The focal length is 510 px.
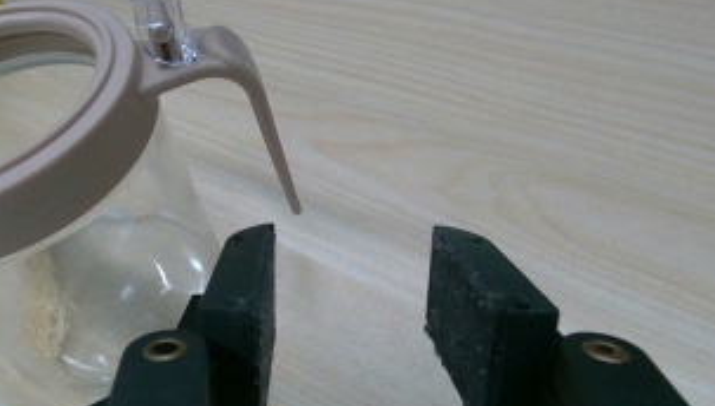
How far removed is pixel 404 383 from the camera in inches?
6.33

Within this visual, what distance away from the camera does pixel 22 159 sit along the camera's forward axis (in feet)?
0.311

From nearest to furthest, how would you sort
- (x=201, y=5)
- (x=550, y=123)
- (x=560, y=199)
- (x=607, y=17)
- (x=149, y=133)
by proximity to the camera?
(x=149, y=133) < (x=560, y=199) < (x=550, y=123) < (x=607, y=17) < (x=201, y=5)

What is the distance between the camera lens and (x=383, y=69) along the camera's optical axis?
265 millimetres

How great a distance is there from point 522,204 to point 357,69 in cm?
11.1

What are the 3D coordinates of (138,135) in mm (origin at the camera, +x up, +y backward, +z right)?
(16, -115, -51)

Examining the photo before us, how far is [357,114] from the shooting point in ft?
0.801

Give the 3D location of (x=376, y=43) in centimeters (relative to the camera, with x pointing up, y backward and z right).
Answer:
(8.4, -28.0, 0.9)

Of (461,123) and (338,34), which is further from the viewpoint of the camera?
(338,34)

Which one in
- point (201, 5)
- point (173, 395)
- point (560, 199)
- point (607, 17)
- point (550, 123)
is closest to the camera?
point (173, 395)

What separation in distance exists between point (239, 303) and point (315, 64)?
214mm

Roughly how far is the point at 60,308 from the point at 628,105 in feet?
0.829

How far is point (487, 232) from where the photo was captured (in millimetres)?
198

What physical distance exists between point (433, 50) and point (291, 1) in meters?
0.097

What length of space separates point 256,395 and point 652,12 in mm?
300

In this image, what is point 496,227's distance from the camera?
200mm

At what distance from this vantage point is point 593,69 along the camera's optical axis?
0.849 ft

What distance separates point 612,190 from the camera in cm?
21.1

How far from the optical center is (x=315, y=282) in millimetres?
186

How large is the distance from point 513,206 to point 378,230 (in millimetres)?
53

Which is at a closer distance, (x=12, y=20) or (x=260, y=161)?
(x=12, y=20)

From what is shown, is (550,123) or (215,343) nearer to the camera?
(215,343)

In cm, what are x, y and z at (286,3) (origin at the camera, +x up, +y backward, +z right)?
(11.9, -31.1, -4.3)
